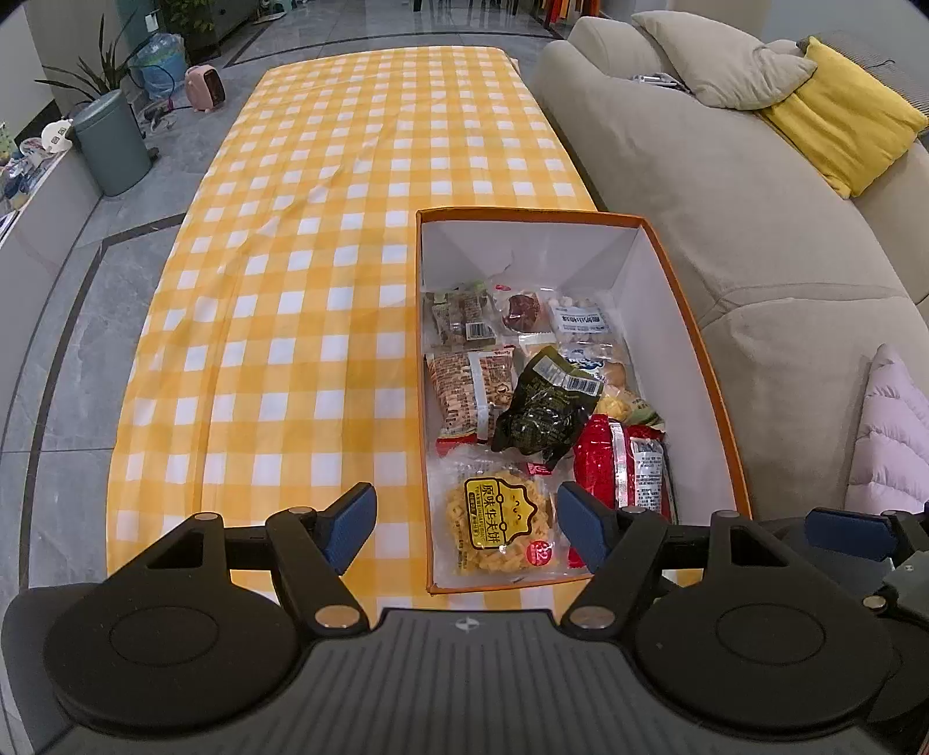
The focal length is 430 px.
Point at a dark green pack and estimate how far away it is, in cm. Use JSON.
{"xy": [546, 406], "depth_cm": 32.9}
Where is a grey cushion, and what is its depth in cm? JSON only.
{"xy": [719, 64], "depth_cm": 70.6}
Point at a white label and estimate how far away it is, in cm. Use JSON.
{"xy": [580, 319], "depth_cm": 39.4}
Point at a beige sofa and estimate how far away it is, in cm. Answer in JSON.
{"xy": [726, 192], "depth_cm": 58.9}
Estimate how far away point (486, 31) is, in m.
1.971
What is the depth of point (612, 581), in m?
0.068
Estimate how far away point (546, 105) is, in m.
0.989
